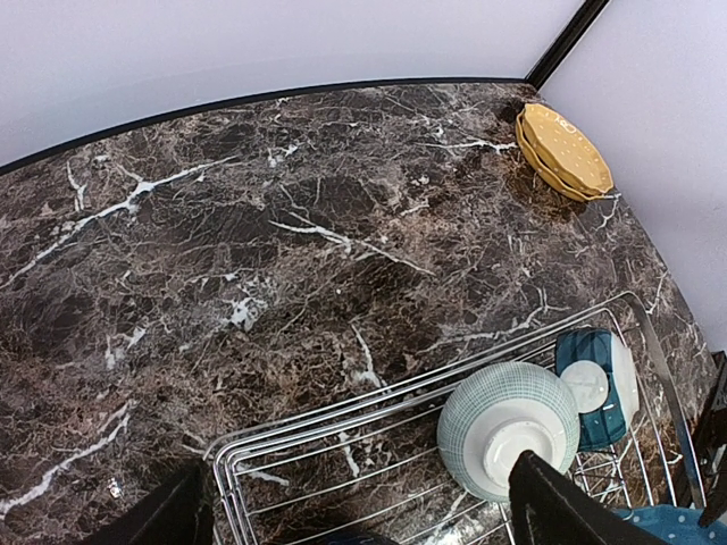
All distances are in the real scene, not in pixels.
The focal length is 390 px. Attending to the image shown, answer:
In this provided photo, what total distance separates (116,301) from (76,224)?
0.092 metres

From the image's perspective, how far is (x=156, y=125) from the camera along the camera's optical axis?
0.370 meters

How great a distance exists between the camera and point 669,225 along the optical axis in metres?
0.596

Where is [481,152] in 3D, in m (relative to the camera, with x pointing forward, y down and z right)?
(0.512, -0.171, 0.179)

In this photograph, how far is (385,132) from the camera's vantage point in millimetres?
467

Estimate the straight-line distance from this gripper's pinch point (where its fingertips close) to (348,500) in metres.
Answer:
0.215

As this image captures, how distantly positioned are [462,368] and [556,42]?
727 mm

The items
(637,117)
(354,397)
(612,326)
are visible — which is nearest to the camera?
(354,397)

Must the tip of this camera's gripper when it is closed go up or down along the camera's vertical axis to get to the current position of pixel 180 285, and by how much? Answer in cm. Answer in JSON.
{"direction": "up", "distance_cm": 4.4}

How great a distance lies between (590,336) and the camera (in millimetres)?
281

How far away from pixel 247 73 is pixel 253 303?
0.290m

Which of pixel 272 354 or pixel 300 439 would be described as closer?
pixel 300 439

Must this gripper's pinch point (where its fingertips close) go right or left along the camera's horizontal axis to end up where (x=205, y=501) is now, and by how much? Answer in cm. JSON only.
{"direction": "left", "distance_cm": 4.2}

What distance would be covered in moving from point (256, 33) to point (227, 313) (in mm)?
310

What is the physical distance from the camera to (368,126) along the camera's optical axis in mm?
462

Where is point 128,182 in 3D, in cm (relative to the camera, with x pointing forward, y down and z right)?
(33.1, -9.0, -22.0)

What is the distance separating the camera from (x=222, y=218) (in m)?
0.345

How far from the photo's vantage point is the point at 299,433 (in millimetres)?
283

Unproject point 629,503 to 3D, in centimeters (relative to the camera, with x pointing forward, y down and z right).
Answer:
(33.1, 27.8, 33.4)

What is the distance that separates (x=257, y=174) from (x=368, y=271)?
0.150 metres

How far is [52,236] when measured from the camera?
283 mm

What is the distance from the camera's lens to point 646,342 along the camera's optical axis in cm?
46.0

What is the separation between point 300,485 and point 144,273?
0.705ft

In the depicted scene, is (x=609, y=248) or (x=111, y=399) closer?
(x=111, y=399)

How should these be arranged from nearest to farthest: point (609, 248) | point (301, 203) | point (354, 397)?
point (354, 397)
point (301, 203)
point (609, 248)

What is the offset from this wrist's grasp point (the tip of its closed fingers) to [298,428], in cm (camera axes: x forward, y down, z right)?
(19.3, 6.6, -4.6)

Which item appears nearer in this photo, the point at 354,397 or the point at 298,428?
the point at 298,428
